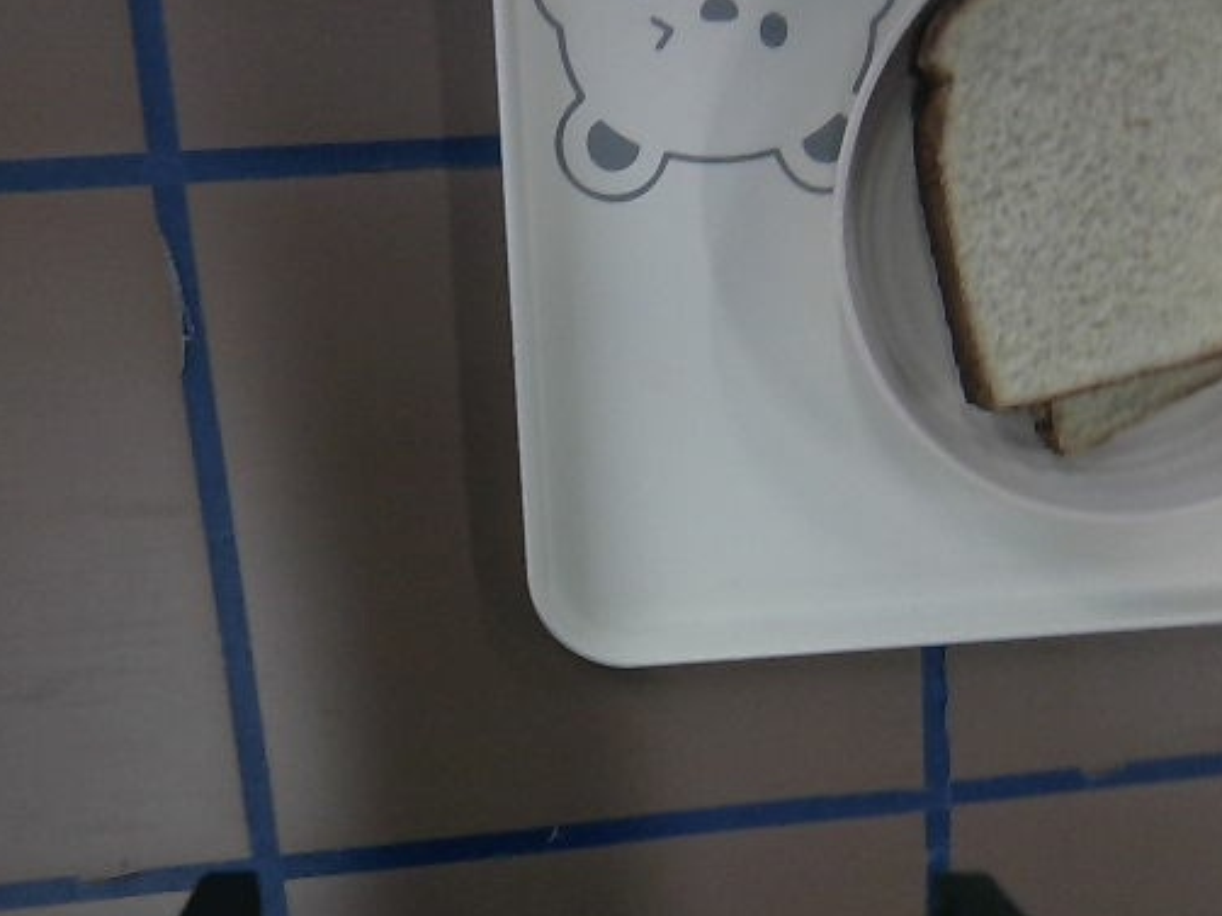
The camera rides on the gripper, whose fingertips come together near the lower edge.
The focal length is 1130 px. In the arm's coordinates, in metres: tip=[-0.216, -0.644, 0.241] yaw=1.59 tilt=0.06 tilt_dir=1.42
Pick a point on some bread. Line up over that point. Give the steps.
Bread: pixel (1101, 205)
Where the gripper would land: (501, 585)
Gap right in the image ≈ 0.190 m
Gap up in the image ≈ 0.121 m
Image right, in the arm's axes = (cos(yaw), sin(yaw)) = (cos(1.59), sin(1.59)) = (-0.019, 1.000)
Image up, in the arm's axes = (-sin(yaw), cos(yaw)) = (-1.000, -0.019)
Move = gap right × image right + gap up × image up = 0.190 × (-0.019, 1.000) + 0.121 × (-1.000, -0.019) = (-0.125, 0.188) m
Goal = tip + move = (-0.216, -0.644) + (-0.125, 0.188) = (-0.341, -0.456) m
Length of the move = √((-0.125)² + 0.188²) = 0.226 m
Lined up to begin with (within 0.02 m)? 0.226 ≥ 0.02, so no
